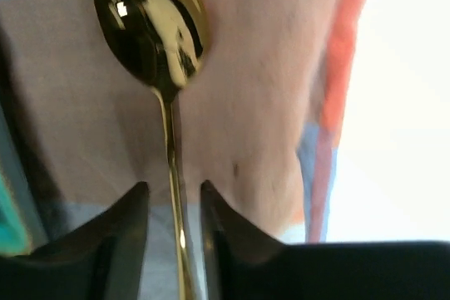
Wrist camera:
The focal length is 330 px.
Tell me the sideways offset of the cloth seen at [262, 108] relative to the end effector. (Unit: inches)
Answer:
The left-right offset of the cloth seen at [262, 108] with respect to the end effector is 1.3 in to the right.
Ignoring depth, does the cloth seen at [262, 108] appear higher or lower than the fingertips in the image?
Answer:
The cloth seen at [262, 108] is higher in the image.
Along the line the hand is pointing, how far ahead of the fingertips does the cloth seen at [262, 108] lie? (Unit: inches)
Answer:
The remaining forward travel before the fingers are even with the cloth seen at [262, 108] is 0.2 in.
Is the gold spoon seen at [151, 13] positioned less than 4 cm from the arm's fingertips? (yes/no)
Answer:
no
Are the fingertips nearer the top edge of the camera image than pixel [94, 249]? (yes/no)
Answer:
Yes.
